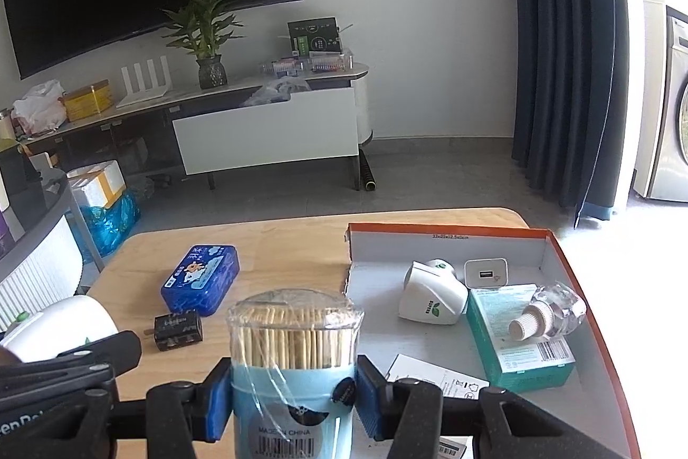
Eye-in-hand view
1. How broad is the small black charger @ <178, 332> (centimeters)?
I'd estimate 3.2 cm.
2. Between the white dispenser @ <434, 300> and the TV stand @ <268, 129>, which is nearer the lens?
The white dispenser, I think.
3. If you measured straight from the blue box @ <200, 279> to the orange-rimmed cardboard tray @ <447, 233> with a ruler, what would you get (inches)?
My estimate is 10.2 in.
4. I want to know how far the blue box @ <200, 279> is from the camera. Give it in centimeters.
It's 39.7 cm away.
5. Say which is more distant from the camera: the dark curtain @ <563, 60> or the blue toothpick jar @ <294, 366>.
My answer is the dark curtain.
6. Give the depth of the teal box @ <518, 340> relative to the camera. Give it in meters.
Depth: 0.269 m.
